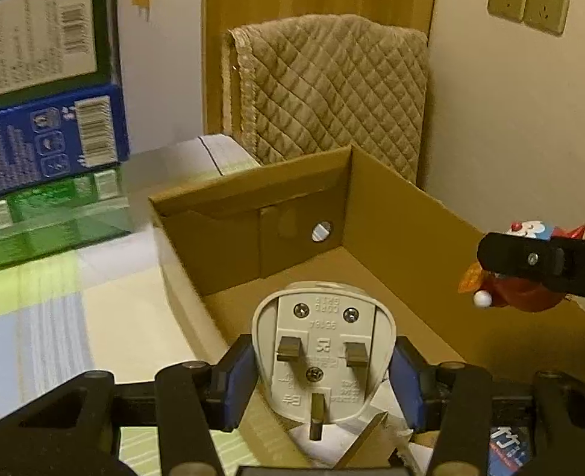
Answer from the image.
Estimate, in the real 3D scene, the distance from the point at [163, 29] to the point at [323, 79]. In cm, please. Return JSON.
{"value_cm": 35.9}
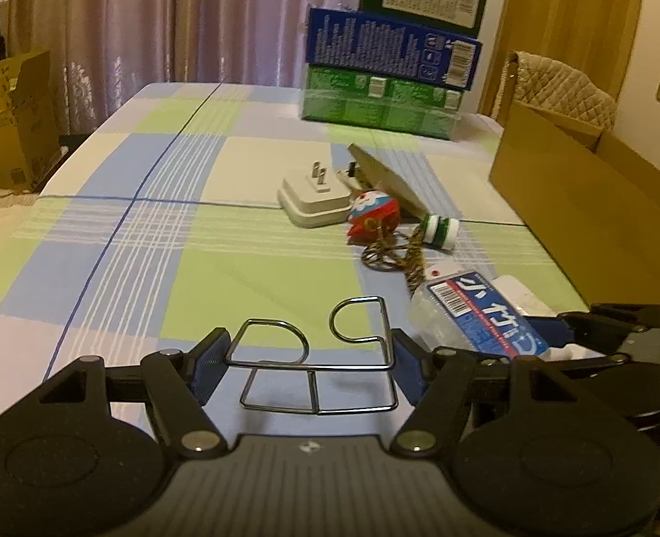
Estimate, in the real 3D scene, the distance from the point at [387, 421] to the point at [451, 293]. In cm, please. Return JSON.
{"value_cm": 8.7}
